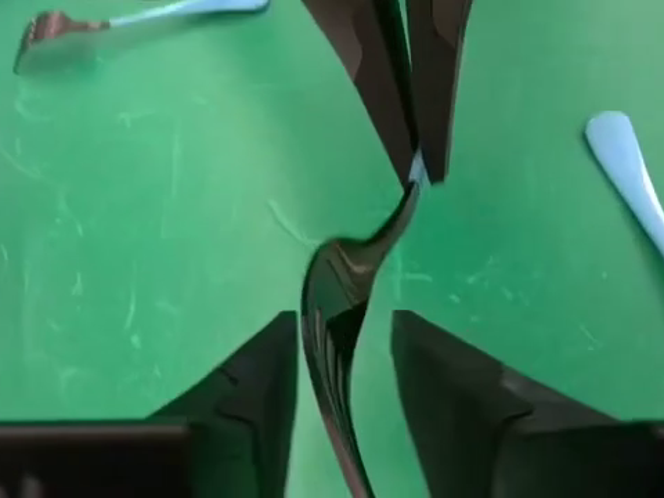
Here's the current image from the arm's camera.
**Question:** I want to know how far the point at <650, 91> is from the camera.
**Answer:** Roughly 0.204 m from the viewpoint.

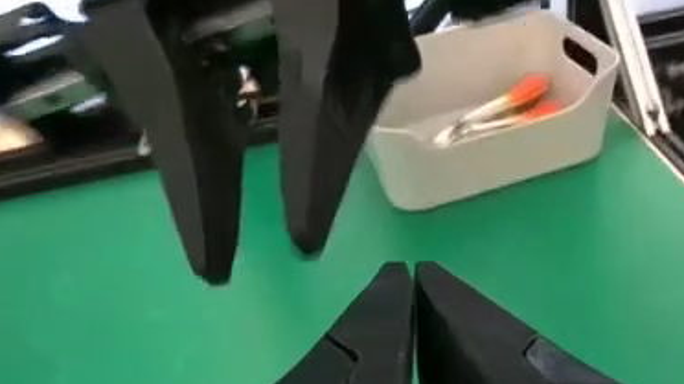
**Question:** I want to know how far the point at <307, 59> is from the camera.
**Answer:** Roughly 0.143 m from the viewpoint.

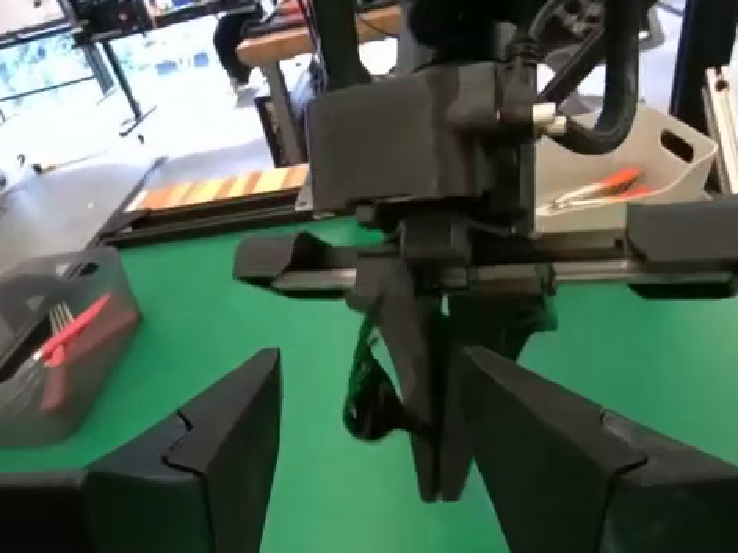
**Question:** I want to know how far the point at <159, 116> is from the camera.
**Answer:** Roughly 4.082 m from the viewpoint.

